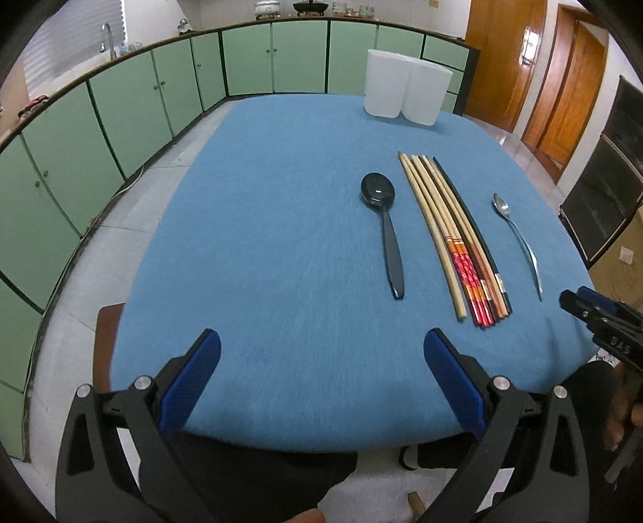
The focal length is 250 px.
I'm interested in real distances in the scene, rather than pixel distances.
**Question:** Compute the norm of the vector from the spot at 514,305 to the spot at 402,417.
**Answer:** Roughly 15.2 cm

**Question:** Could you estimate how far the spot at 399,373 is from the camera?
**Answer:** Roughly 15.3 cm

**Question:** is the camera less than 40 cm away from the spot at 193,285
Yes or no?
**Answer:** Yes

